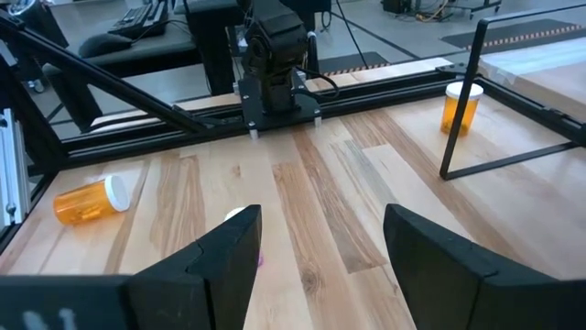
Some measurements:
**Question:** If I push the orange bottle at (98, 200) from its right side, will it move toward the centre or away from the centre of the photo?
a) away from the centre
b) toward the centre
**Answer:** a

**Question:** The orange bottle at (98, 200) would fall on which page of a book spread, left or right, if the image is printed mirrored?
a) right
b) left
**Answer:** a

